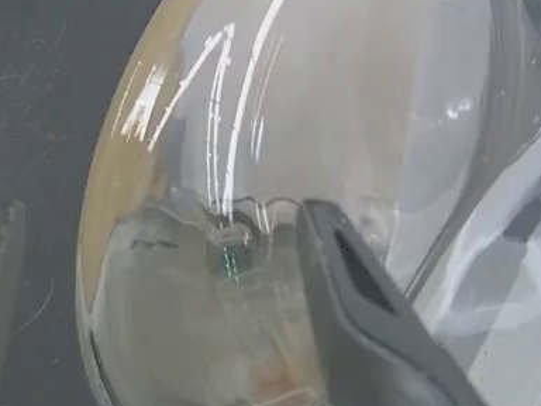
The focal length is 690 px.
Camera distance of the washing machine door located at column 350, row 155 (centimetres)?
Roughly 25.5 centimeters from the viewpoint.

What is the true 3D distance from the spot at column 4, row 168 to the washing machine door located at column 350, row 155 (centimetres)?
Approximately 12.1 centimeters.

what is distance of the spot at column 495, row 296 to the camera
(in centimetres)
It's roughly 30.6 centimeters from the lens.

